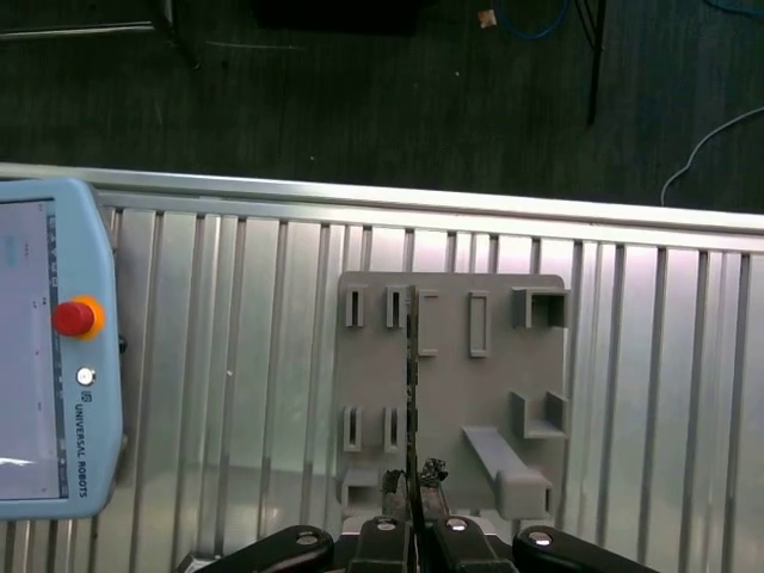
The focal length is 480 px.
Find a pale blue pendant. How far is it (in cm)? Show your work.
Pixel: (48, 393)
Endpoints: (61, 178), (61, 519)
Apparent size = 519 - 178 = 341 px
Physical size ≈ 29.2 cm
Distance = focal length · physical size / apparent size = 480 · 29.2 / 341 = 41.1 cm
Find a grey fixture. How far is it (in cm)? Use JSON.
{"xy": [448, 393], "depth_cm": 43.5}
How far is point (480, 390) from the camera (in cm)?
43.4
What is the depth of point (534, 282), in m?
0.43
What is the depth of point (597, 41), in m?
1.13
